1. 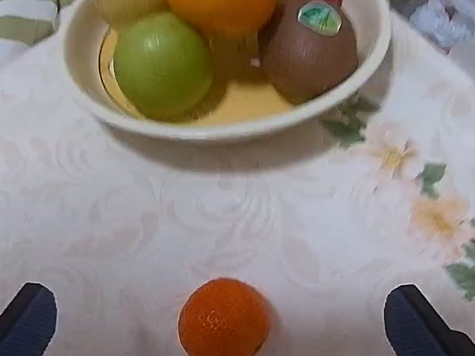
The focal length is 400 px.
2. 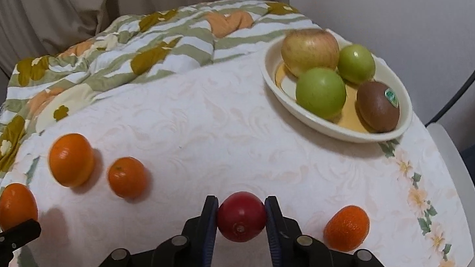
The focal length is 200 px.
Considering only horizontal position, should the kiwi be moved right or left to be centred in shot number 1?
left
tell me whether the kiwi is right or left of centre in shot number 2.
right
